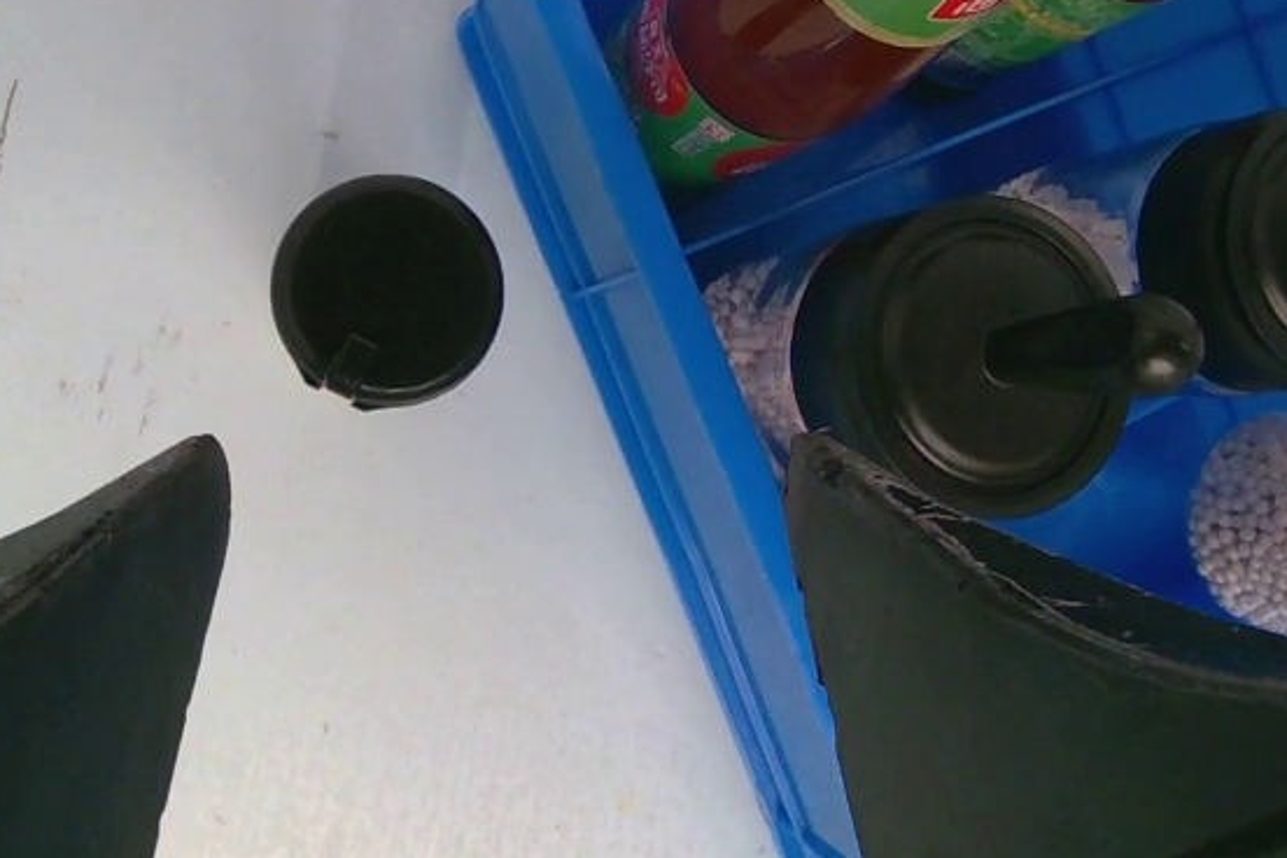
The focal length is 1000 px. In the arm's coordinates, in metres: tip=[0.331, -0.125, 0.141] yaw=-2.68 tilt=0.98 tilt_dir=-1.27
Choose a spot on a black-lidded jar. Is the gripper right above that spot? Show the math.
Black-lidded jar: pixel (945, 341)
Where the gripper would land: (404, 446)
Gap right in the picture ≈ 0.086 m
Gap up in the picture ≈ 0.020 m
Picture right, in the arm's axes = (cos(yaw), sin(yaw)) = (cos(-2.68), sin(-2.68)) = (-0.895, -0.445)
Picture up, in the arm's axes = (-sin(yaw), cos(yaw)) = (0.445, -0.895)
Move = gap right × picture right + gap up × picture up = 0.086 × (-0.895, -0.445) + 0.020 × (0.445, -0.895) = (-0.068, -0.056) m
Target = tip + move = (0.331, -0.125) + (-0.068, -0.056) = (0.263, -0.181) m
Length of the move = √((-0.068)² + (-0.056)²) = 0.088 m
Lined up (within 0.02 m)? 0.088 ≥ 0.02, so no
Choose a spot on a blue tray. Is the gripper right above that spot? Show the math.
Blue tray: pixel (1248, 47)
Where the gripper would land: (404, 446)
Gap right in the picture ≈ 0.215 m
Gap up in the picture ≈ 0.103 m
Picture right, in the arm's axes = (cos(yaw), sin(yaw)) = (cos(-2.68), sin(-2.68)) = (-0.895, -0.445)
Picture up, in the arm's axes = (-sin(yaw), cos(yaw)) = (0.445, -0.895)
Move = gap right × picture right + gap up × picture up = 0.215 × (-0.895, -0.445) + 0.103 × (0.445, -0.895) = (-0.147, -0.188) m
Target = tip + move = (0.331, -0.125) + (-0.147, -0.188) = (0.184, -0.313) m
Length of the move = √((-0.147)² + (-0.188)²) = 0.239 m
Lined up (within 0.02 m)? 0.239 ≥ 0.02, so no
